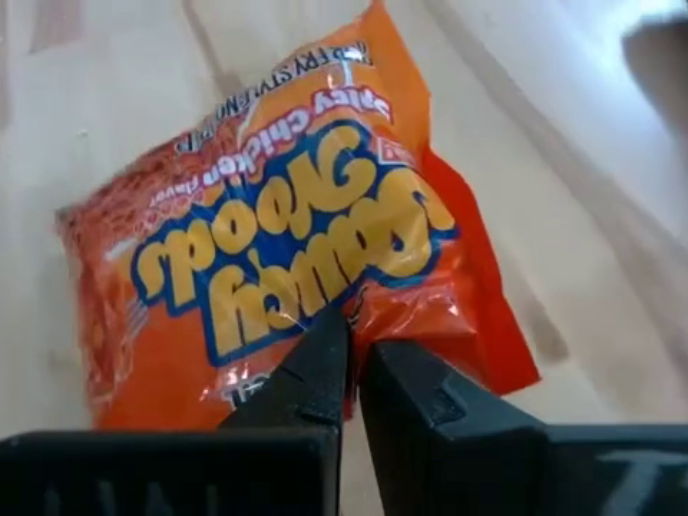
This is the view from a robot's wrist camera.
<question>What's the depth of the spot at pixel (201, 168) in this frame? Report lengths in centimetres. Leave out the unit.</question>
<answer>13.0</answer>
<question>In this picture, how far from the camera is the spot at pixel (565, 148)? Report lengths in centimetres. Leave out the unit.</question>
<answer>18.8</answer>
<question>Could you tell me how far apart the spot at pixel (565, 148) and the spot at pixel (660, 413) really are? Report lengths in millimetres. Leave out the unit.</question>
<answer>100</answer>
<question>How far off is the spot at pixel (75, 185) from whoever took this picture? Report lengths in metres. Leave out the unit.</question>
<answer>0.195</answer>
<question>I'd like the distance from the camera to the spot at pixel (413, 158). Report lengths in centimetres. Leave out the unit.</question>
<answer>11.6</answer>
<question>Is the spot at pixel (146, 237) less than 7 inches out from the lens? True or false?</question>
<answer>True.</answer>
